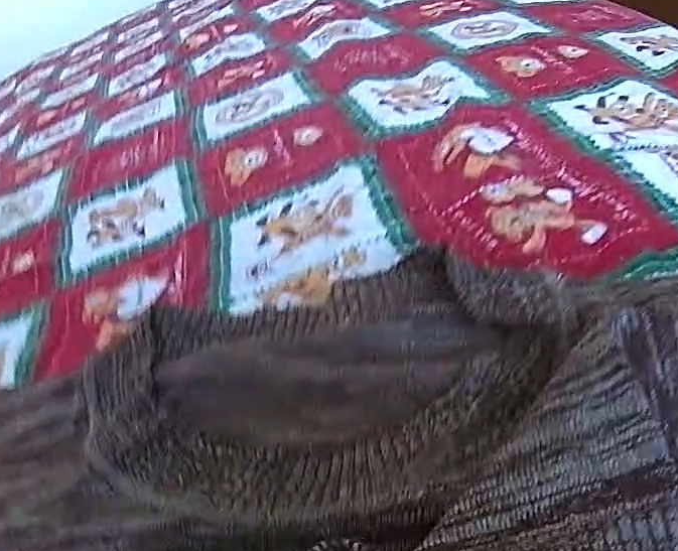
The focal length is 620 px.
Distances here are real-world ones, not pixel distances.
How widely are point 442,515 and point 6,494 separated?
16.4cm

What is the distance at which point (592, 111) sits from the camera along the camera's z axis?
1.017 ft

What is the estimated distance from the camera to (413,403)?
17.8cm

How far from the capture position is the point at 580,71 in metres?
0.354

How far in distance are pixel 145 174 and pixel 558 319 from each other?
0.304 metres

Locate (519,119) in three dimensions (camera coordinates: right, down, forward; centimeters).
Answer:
(9.4, -8.7, 31.6)

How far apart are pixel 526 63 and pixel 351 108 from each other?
11.8cm

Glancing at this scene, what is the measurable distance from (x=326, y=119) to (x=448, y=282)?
7.88 inches

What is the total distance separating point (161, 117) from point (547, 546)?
0.447 metres

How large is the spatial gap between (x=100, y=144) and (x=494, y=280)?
1.272 ft

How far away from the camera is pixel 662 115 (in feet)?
0.959

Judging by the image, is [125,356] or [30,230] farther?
[30,230]

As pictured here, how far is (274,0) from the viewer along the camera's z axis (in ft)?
2.340

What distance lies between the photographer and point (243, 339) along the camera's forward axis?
22.2 cm

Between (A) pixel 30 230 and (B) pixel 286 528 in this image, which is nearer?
(B) pixel 286 528

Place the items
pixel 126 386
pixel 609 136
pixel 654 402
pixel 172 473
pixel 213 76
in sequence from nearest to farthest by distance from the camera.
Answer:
1. pixel 654 402
2. pixel 172 473
3. pixel 126 386
4. pixel 609 136
5. pixel 213 76

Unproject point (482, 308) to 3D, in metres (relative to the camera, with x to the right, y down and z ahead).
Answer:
(0.045, 0.009, 0.191)

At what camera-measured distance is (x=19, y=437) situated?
222 millimetres

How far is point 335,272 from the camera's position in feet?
0.826

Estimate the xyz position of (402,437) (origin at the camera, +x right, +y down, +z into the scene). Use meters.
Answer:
(0.018, 0.045, 0.170)

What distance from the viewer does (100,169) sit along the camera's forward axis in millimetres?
430

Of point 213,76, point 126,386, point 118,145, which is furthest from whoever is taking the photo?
point 213,76

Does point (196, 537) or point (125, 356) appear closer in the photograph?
point (196, 537)
